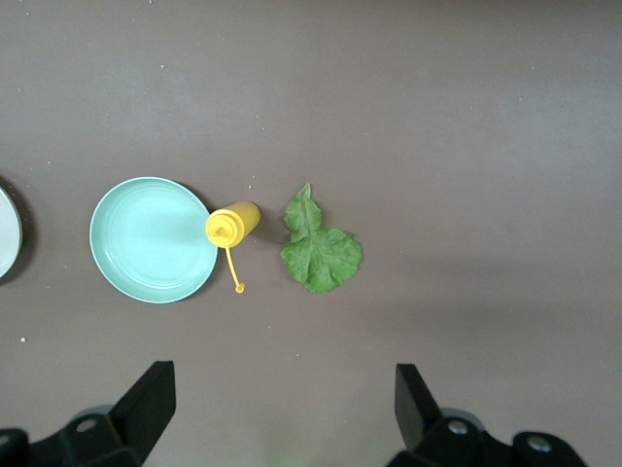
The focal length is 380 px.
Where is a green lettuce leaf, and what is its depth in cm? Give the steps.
Position in the image: (320, 248)
Opposite edges: (284, 211), (344, 282)
Apparent size = √((344 − 284)² + (282 − 211)²) = 93 px
Actual size ≈ 14.7 cm
Depth = focal length × actual size ÷ apparent size = 380 × 14.7 ÷ 93 = 60.1 cm
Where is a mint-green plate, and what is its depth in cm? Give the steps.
Position in the image: (154, 240)
Opposite edges: (136, 178), (168, 302)
Apparent size = √((168 − 136)² + (302 − 178)²) = 128 px
Actual size ≈ 19.9 cm
Depth = focal length × actual size ÷ apparent size = 380 × 19.9 ÷ 128 = 59.1 cm
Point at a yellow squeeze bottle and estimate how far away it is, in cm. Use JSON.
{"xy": [231, 224], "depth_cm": 44.3}
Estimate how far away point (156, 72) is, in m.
0.553
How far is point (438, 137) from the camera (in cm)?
56.6
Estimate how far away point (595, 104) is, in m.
0.555
